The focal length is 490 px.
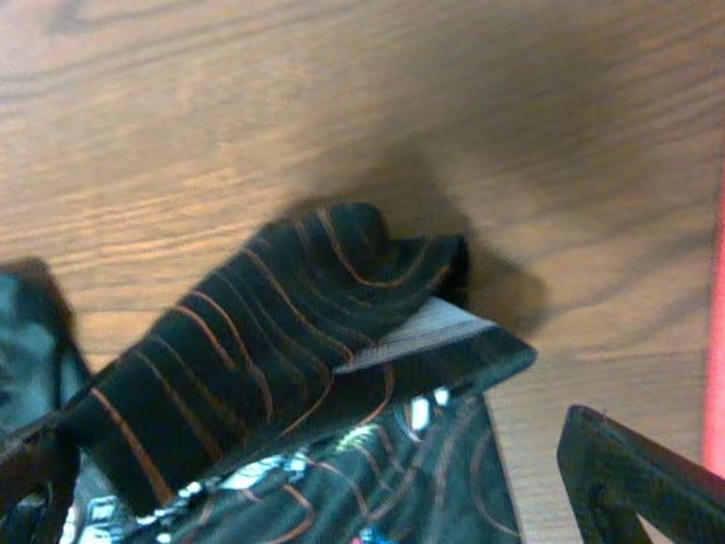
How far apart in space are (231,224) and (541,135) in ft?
0.517

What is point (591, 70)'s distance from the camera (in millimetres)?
226

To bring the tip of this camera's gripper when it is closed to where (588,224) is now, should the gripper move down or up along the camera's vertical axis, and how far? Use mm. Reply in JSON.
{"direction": "up", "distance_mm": 55}

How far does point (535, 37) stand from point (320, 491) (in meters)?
0.236

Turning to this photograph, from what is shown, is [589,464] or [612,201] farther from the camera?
[612,201]

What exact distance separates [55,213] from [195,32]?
14.0 centimetres

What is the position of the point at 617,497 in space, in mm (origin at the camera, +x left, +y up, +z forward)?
(-41, -37, 84)

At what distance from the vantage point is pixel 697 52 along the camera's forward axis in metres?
0.218

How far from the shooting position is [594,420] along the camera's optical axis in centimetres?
9.1

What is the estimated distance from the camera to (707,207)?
212 mm

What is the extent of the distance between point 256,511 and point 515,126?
0.225 m

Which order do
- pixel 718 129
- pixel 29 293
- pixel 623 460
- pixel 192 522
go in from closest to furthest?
pixel 623 460
pixel 718 129
pixel 192 522
pixel 29 293

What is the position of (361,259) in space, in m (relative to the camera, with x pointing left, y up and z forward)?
(0.001, 0.006, 0.226)

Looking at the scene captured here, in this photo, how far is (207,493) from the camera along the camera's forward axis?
0.812ft

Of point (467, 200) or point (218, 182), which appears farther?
point (218, 182)

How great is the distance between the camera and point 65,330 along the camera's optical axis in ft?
0.910

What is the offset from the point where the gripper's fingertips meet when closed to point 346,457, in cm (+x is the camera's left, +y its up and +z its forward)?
(-0.2, -5.3, 13.9)

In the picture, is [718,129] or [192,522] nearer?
[718,129]

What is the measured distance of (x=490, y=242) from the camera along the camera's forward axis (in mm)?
230

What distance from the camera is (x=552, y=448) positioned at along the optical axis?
217 millimetres

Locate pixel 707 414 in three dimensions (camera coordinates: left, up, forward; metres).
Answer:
(-0.135, -0.056, 0.206)

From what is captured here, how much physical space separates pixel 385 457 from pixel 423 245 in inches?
3.93

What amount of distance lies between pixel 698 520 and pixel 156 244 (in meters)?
0.262

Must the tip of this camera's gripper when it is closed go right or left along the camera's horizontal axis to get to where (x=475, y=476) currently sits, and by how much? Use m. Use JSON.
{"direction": "right", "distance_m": 0.059}

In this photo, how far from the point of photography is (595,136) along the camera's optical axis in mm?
224

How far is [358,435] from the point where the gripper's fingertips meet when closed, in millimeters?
145

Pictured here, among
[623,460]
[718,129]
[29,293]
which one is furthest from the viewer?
[29,293]
